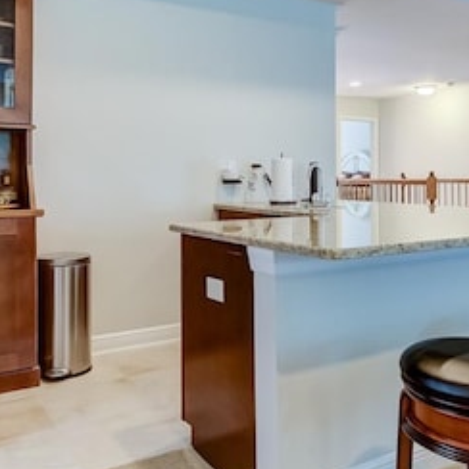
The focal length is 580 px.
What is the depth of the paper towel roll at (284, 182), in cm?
404.7
